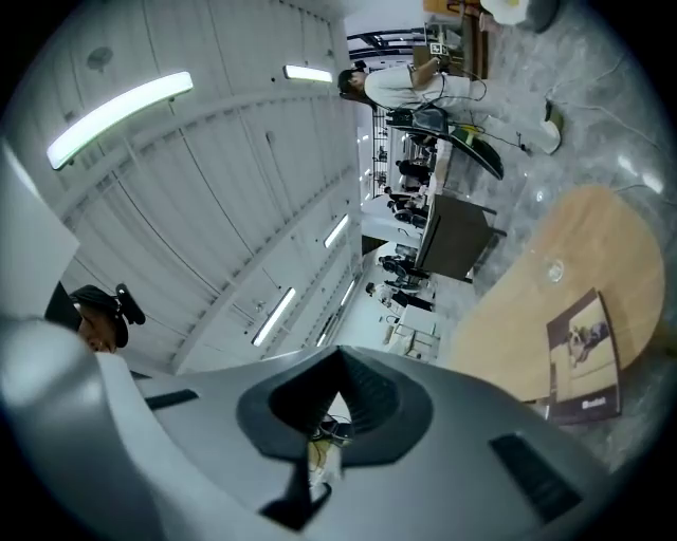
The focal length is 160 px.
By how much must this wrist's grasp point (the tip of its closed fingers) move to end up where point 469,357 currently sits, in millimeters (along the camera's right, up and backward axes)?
(613, -376, -457)

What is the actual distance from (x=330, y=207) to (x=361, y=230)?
1530 mm

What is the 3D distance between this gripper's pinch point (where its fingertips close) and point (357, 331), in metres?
4.717

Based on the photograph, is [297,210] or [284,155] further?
[297,210]

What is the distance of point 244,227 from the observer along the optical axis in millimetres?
1877

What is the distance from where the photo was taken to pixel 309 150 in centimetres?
247.6

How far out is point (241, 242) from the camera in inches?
74.36

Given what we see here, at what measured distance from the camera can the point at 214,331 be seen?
172.6 cm

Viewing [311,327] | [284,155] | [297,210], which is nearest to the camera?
[284,155]

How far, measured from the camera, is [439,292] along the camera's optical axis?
8.959 feet

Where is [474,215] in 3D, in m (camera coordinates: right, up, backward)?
(1.307, 0.491, -1.239)

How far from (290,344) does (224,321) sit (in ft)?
6.480

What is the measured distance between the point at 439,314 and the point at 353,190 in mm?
3601

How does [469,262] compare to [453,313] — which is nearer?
[469,262]

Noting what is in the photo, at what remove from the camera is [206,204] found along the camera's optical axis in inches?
52.95

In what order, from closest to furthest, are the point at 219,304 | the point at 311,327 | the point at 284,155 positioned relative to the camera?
the point at 219,304
the point at 284,155
the point at 311,327

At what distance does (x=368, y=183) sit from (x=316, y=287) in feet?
10.500

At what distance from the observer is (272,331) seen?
9.385 feet

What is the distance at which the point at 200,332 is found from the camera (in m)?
1.444

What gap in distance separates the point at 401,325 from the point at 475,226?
68.90 inches

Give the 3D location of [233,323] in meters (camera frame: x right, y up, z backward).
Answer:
(-1.533, -0.845, -2.006)

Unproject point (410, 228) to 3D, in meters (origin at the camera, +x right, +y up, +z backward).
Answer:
(1.981, 1.022, -4.145)

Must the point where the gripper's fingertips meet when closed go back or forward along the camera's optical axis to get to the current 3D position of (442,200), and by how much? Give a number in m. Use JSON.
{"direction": "forward", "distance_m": 1.319}

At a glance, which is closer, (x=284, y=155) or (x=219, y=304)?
(x=219, y=304)

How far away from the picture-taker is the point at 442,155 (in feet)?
6.088

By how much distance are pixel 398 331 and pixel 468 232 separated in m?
1.767

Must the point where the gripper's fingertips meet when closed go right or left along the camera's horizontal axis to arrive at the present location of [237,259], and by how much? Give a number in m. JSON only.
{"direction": "left", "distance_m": 1.320}
